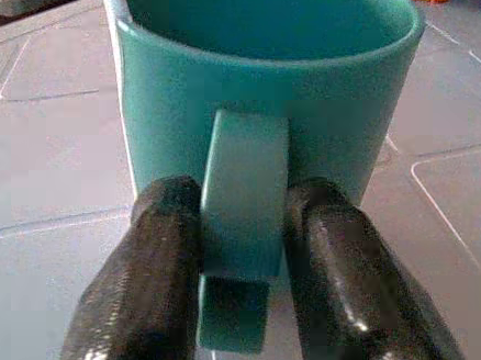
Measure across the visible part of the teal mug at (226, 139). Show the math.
Real size ≈ 7.5 cm
Opposite edges: (119, 101), (363, 189)
Apparent size = √((363 − 119)² + (189 − 101)²) = 259 px
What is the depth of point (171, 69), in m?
0.094
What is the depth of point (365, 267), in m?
0.064
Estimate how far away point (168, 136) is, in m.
0.107
